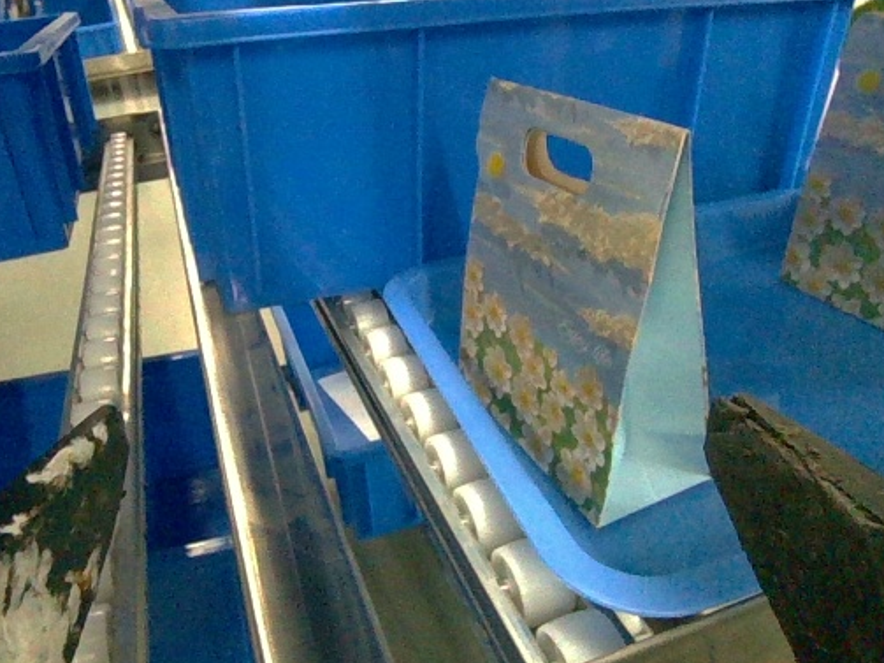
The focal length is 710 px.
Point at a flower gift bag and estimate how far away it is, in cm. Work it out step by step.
Location: (580, 303)
Opposite edges: (578, 101), (586, 516)
Size in the image = √((586 - 578)² + (516 - 101)²) = 415 px
True size ≈ 15.8 cm
Distance = focal length · true size / size in the image = 710 · 15.8 / 415 = 27.0 cm
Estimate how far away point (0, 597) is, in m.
0.07
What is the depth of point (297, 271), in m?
0.42
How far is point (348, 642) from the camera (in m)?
0.24
